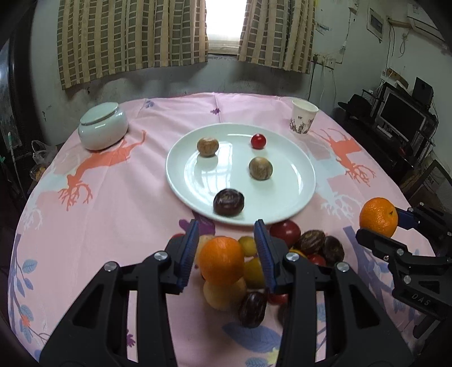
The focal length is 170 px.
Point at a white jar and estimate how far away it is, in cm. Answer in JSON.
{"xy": [104, 124], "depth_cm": 30.4}
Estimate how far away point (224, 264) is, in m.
0.126
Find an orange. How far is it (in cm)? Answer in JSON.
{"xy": [222, 258], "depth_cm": 12.8}
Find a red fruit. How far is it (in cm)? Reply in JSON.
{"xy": [288, 231], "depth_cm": 19.6}
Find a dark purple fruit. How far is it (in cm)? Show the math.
Location: (229, 200)
Opposite edges: (213, 202), (244, 202)
Span in pixels = 244 - 213 = 31 px
Actual span ≈ 4.1 cm
Depth = focal length × actual span / span in pixels = 170 × 4.1 / 31 = 22.5 cm
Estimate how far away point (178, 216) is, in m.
0.233
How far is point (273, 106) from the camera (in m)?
0.525
